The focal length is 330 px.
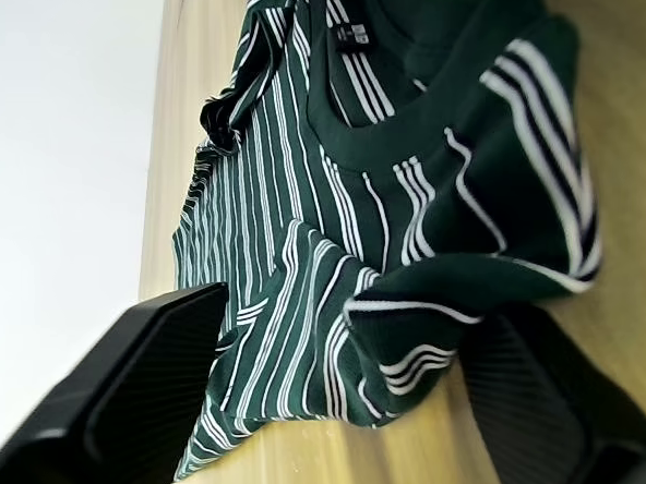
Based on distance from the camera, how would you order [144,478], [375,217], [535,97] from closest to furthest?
[144,478]
[535,97]
[375,217]

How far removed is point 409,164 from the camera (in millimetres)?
116

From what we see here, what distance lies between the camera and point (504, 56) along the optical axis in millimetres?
86

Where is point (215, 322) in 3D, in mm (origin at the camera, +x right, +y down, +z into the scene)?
(-28, 21, 86)

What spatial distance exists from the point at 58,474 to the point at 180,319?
0.03 meters

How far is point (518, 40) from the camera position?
8.5 centimetres

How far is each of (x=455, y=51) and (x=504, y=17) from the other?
0.01 m

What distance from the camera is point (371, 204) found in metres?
0.12

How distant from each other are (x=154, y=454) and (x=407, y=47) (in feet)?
0.48

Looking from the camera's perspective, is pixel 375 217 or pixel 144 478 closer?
pixel 144 478

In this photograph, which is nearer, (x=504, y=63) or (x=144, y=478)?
(x=144, y=478)

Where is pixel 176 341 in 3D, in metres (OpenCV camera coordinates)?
(-0.031, 0.021, 0.068)

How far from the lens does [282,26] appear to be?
230 millimetres

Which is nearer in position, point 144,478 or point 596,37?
point 144,478

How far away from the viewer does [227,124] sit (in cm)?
29.3

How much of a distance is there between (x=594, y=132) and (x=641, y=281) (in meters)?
0.04

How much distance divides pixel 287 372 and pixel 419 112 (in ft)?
0.39

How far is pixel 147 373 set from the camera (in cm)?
5.9

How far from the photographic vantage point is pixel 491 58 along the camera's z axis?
0.309 ft

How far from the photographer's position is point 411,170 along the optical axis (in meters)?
0.12

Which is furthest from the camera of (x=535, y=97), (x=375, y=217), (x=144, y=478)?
(x=375, y=217)

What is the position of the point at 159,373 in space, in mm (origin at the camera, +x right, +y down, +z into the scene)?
(-31, 25, 62)
